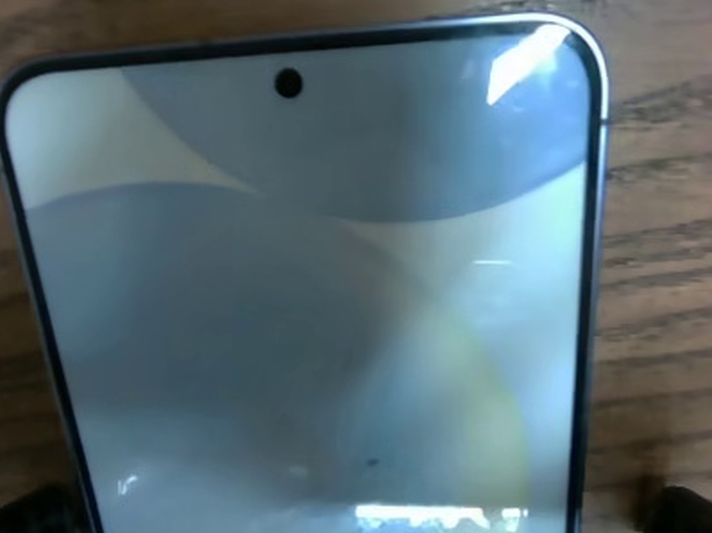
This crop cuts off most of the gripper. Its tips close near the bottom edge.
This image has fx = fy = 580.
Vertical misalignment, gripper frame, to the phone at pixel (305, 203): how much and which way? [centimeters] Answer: 5.2 up
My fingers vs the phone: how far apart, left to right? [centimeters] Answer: 0.5 to the left
